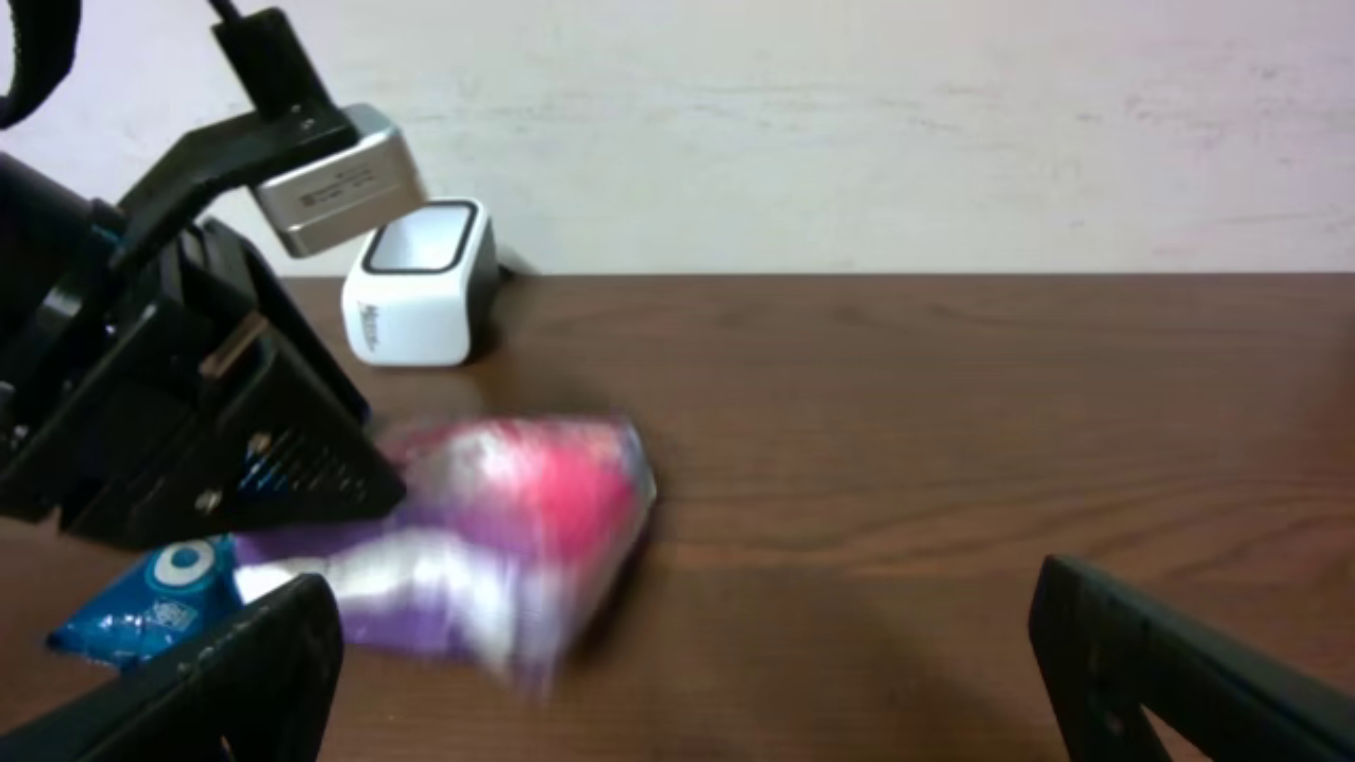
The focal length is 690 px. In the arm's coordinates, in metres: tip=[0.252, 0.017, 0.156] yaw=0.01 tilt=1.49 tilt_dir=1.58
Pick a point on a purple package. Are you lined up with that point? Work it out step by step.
Purple package: pixel (468, 578)
Spot straight below the gripper: below the image
Gap right in the image ≈ -0.075 m
Gap up in the image ≈ 0.110 m
Image right, in the arm's axes = (cos(yaw), sin(yaw)) = (cos(0.01), sin(0.01)) = (1.000, 0.010)
Image up, in the arm's axes = (-sin(yaw), cos(yaw)) = (-0.010, 1.000)
Move = gap right × image right + gap up × image up = -0.075 × (1.000, 0.010) + 0.110 × (-0.010, 1.000) = (-0.076, 0.109) m
Target = tip + move = (0.252, 0.017) + (-0.076, 0.109) = (0.176, 0.126) m
Length of the move = √((-0.076)² + 0.109²) = 0.133 m
Lined up (within 0.02 m)? 0.133 ≥ 0.02, so no
